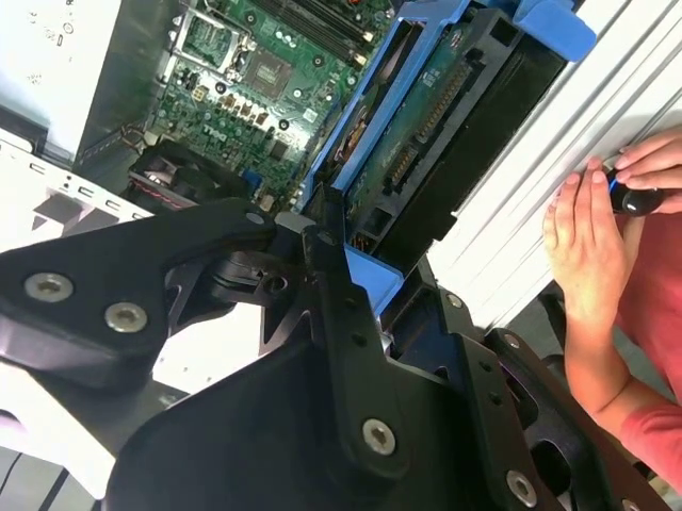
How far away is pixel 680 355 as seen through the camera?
0.59 m

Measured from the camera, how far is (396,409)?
0.07 metres

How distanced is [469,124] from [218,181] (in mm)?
325

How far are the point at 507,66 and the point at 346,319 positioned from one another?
8.5cm

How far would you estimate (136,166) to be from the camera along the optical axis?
0.35 metres

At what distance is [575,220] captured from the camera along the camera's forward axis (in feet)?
1.66

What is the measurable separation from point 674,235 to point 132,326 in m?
0.76

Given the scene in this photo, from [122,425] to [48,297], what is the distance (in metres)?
0.02

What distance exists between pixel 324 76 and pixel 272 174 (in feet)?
0.41

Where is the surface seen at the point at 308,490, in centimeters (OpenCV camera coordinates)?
(-0.5, 3.5, 6.2)

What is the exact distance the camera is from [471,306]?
1.997 ft

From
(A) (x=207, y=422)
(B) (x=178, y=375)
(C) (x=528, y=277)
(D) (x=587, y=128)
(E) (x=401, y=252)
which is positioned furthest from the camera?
(B) (x=178, y=375)

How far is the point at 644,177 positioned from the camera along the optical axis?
452 millimetres

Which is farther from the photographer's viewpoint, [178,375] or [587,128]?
[178,375]

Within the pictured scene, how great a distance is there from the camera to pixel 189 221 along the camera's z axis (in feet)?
0.33

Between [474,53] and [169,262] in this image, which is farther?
[474,53]

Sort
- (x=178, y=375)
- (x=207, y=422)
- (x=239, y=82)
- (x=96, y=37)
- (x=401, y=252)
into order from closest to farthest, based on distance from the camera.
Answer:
1. (x=207, y=422)
2. (x=401, y=252)
3. (x=96, y=37)
4. (x=239, y=82)
5. (x=178, y=375)

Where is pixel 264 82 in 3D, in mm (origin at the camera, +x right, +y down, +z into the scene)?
(-78, -177, 438)

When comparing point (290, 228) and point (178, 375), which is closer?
point (290, 228)

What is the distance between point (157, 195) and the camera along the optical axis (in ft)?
1.13

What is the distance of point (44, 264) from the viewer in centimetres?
7.1

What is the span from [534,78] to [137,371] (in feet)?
0.40

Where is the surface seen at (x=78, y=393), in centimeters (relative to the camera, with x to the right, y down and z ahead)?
(-4.1, 2.2, 6.6)
